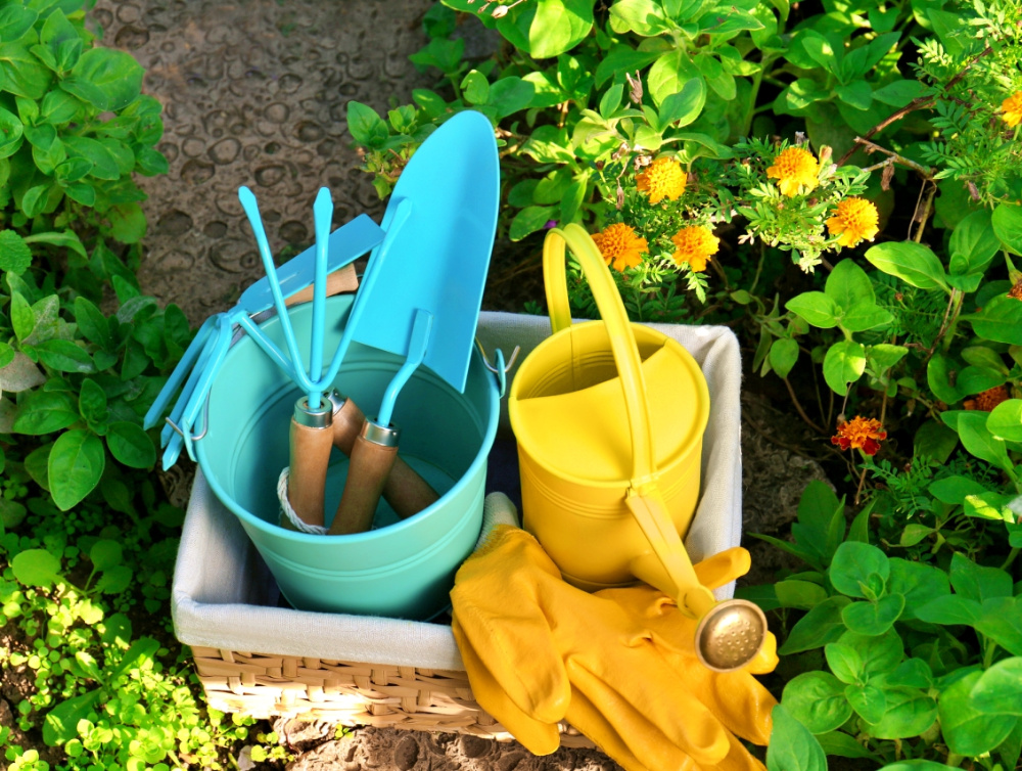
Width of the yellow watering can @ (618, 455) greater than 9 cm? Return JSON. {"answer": true}
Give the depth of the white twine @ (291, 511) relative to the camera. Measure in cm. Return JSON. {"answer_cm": 85.8}
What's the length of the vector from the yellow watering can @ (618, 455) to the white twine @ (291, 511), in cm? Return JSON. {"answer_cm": 20.4}
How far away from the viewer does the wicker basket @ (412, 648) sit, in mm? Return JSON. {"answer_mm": 835}
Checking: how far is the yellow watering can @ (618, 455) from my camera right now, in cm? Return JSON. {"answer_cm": 81.4}
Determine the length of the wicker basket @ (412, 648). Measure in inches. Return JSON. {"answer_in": 14.3}
